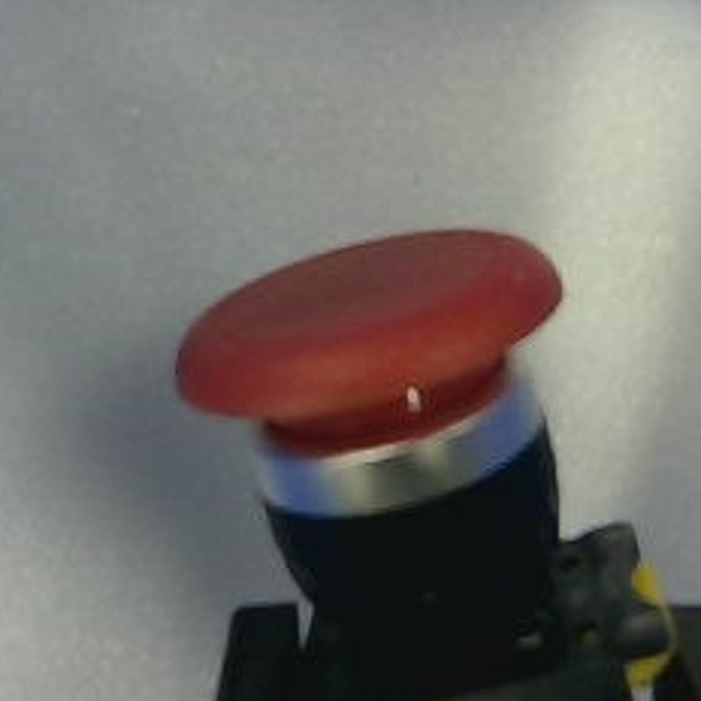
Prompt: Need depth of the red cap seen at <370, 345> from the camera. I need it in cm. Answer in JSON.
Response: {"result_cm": 13.1}

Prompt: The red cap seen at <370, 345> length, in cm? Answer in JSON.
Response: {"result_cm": 3.9}

